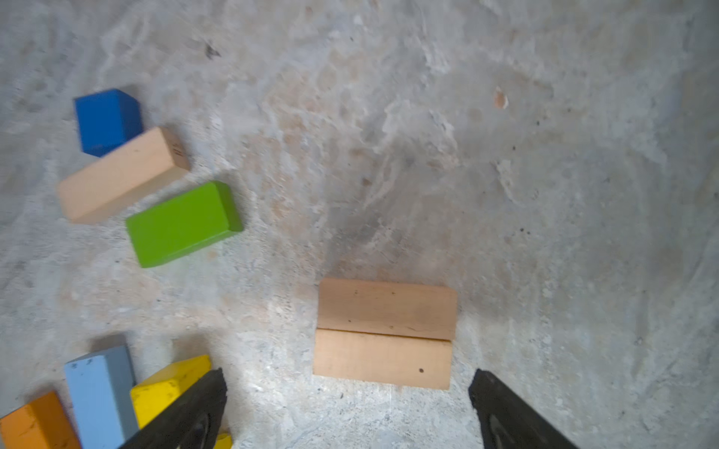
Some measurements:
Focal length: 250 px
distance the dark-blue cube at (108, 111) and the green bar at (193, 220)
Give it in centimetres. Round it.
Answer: 8 cm.
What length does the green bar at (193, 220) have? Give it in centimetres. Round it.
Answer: 6 cm.
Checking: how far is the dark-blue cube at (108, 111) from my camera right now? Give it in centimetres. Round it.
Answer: 15 cm.
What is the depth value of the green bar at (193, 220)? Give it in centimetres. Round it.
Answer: 15 cm.
